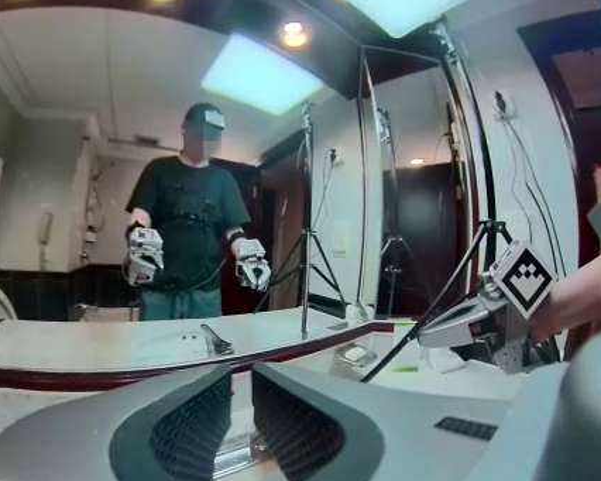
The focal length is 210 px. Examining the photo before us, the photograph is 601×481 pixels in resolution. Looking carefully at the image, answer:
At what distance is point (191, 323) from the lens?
787 millimetres

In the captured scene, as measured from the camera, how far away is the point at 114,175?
1.526 m

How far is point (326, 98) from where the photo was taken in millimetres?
1245

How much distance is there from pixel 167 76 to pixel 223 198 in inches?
41.76

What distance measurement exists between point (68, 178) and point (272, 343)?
1.749 m

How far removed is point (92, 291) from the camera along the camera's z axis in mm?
1387

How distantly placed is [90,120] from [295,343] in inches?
80.35

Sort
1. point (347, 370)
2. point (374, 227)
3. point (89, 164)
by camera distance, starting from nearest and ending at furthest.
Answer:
point (347, 370)
point (374, 227)
point (89, 164)

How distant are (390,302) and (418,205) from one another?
435 mm

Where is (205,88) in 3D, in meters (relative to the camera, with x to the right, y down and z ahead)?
(-0.340, -0.624, 0.698)

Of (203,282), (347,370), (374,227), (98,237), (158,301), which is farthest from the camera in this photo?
(98,237)

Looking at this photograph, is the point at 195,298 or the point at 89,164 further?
the point at 89,164

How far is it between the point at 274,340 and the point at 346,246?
0.588m

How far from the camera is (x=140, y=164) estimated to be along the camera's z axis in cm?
170.6

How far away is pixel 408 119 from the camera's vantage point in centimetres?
92.6

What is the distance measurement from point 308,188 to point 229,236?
418mm

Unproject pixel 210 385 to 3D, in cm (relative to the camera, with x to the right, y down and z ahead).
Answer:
(-3.7, 6.6, 7.7)

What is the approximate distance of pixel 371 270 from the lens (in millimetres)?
997

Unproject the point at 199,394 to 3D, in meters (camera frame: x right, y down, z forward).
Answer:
(-0.038, 0.064, 0.068)

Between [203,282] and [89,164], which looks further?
[89,164]

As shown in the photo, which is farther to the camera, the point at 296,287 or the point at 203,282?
the point at 296,287

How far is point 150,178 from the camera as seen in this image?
2.369ft

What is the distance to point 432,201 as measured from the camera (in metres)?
0.867
